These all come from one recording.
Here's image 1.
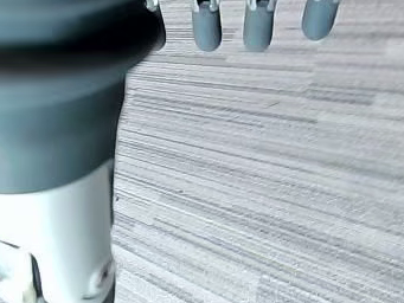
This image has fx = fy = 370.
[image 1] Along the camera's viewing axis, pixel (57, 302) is 93 millimeters out.
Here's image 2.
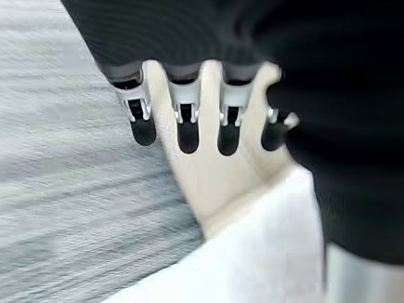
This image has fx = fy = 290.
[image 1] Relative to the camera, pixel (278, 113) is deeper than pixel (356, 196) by 97 millimeters.
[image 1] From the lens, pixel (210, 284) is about 672 millimeters away.
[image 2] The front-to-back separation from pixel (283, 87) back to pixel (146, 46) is 23 millimeters.
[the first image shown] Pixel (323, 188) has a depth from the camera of 615 millimeters.
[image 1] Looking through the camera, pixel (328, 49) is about 663 millimeters away.
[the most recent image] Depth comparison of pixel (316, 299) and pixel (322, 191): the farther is pixel (316, 299).
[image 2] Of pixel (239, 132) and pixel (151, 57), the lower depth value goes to pixel (151, 57).
